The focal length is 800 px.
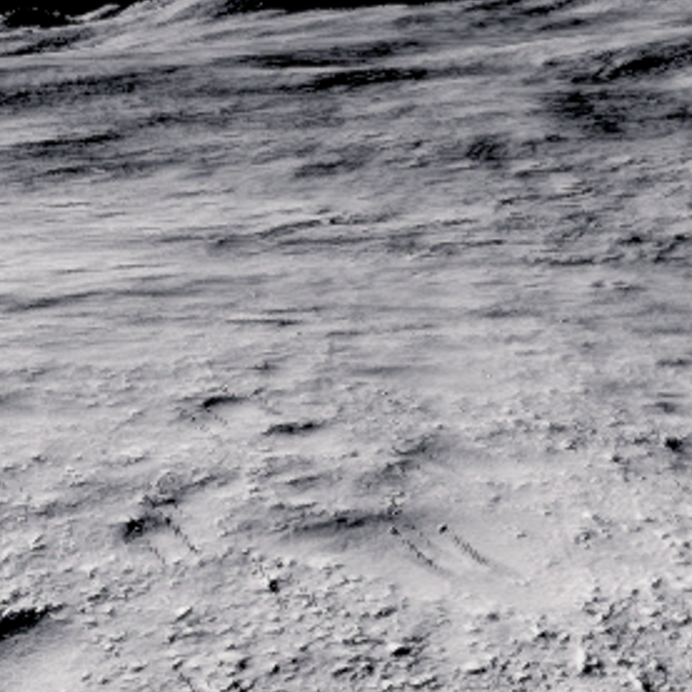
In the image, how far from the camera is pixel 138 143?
141 feet

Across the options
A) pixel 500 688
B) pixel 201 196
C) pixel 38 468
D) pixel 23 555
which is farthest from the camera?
pixel 201 196

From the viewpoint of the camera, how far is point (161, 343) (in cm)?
1013

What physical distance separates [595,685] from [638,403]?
17.4ft

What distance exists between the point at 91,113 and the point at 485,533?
178 feet

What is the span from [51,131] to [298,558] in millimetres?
48685

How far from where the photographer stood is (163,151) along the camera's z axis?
40459 millimetres

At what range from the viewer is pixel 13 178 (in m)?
34.0

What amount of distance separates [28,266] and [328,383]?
10.4 m

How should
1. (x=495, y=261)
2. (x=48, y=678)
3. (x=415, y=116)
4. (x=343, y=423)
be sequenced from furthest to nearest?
(x=415, y=116), (x=495, y=261), (x=343, y=423), (x=48, y=678)

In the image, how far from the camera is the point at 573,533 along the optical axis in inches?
218

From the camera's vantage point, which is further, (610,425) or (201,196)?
(201,196)

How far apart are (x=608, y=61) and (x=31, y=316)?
66.7 meters

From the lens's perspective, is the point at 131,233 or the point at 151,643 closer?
the point at 151,643

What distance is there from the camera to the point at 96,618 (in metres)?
4.04

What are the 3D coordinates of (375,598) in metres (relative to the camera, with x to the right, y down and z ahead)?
(0.13, 1.37, 4.51)

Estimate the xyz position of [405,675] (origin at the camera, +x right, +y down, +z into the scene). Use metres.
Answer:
(0.25, 1.52, 3.86)

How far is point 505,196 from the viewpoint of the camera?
2909cm

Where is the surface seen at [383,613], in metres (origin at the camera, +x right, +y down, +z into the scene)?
(0.16, 1.41, 4.37)

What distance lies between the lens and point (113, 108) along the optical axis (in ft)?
180

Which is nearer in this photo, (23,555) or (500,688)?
(500,688)

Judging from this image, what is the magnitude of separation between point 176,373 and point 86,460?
269 cm

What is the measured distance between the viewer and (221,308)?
12.8m
